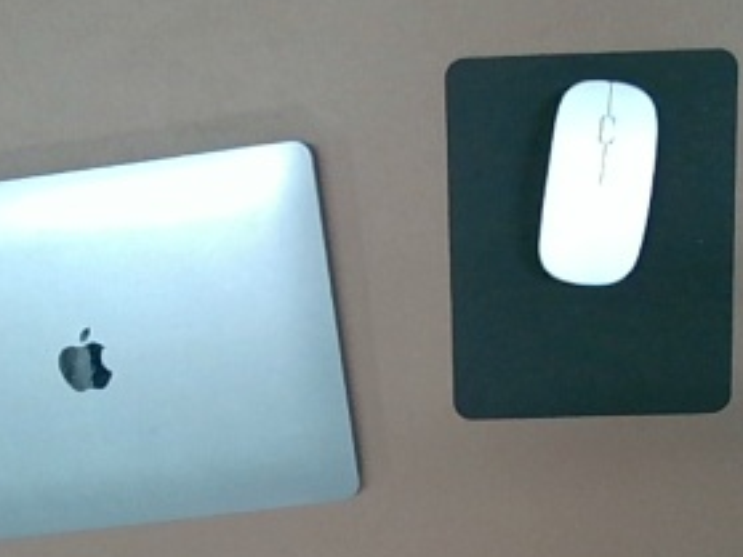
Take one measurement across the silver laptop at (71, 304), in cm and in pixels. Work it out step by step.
Real size: about 21.0 cm
Opposite edges: (53, 176), (102, 525)
Size in pixels = sqrt((102 - 53)^2 + (525 - 176)^2) = 352 px
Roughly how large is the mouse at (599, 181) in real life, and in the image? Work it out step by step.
Real size: about 11.2 cm
Opposite edges: (585, 283), (614, 80)
Size in pixels = sqrt((614 - 585)^2 + (283 - 80)^2) = 205 px
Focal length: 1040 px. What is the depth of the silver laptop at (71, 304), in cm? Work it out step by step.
Depth = focal length * real size / size in pixels = 1040 * 21.0 / 352 = 62.0 cm
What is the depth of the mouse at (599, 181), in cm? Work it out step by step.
Depth = focal length * real size / size in pixels = 1040 * 11.2 / 205 = 56.8 cm
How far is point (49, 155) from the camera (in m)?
0.60
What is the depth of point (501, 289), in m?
0.60
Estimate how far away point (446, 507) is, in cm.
63.3
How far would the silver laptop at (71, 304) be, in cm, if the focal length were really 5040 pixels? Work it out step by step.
Depth = focal length * real size / size in pixels = 5040 * 21.0 / 352 = 300.7 cm
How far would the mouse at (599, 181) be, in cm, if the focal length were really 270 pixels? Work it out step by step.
Depth = focal length * real size / size in pixels = 270 * 11.2 / 205 = 14.8 cm
